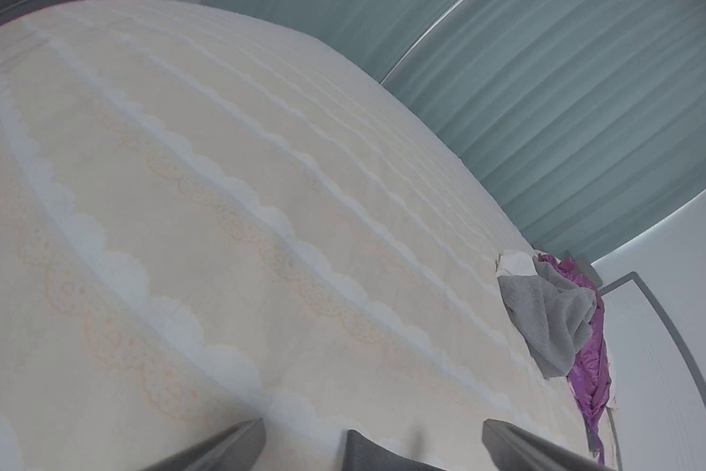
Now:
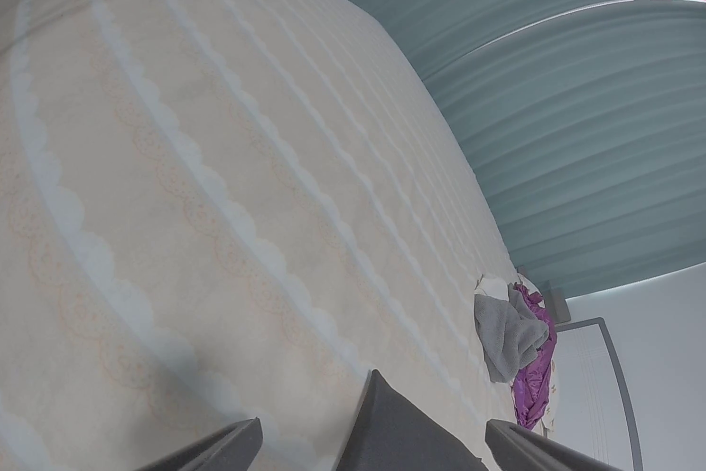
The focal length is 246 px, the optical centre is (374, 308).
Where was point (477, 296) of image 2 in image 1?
[500, 279]
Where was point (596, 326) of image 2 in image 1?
[632, 283]
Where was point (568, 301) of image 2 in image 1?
[593, 265]
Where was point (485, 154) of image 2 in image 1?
[464, 139]
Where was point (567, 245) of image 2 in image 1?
[576, 207]
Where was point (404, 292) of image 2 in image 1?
[394, 289]
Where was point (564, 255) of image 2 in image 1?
[576, 218]
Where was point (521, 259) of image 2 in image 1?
[532, 236]
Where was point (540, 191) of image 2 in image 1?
[531, 159]
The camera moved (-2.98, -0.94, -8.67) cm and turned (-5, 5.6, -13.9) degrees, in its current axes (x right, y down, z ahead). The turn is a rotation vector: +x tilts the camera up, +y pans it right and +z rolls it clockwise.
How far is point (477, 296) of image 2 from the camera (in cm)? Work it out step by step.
Match in image 1: (500, 279)
Lens distortion: too large to triangulate
Depth ≈ 44.2 cm
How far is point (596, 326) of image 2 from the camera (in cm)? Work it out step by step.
Match in image 1: (632, 283)
Lens distortion: too large to triangulate
Depth ≈ 117.1 cm
